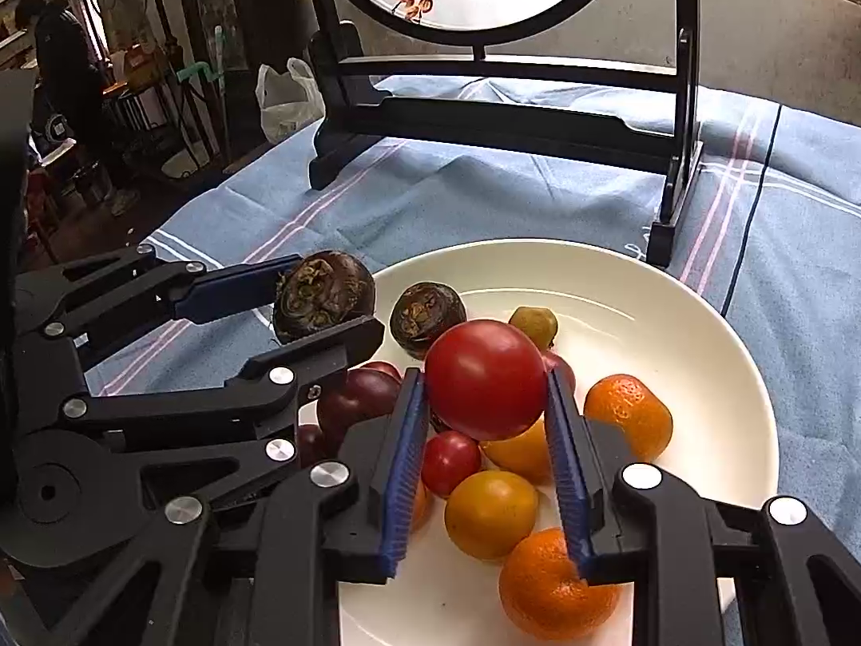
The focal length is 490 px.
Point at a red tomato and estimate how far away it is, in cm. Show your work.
Location: (485, 378)
Edges: (461, 432), (513, 326)
Size in pixels = √((513 - 461)² + (432 - 326)²) = 118 px
True size ≈ 2.9 cm
Depth = focal length × true size / size in pixels = 490 × 2.9 / 118 = 12.0 cm
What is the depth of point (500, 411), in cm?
11.1
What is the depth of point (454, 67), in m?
0.395
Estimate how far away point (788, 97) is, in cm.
83.2
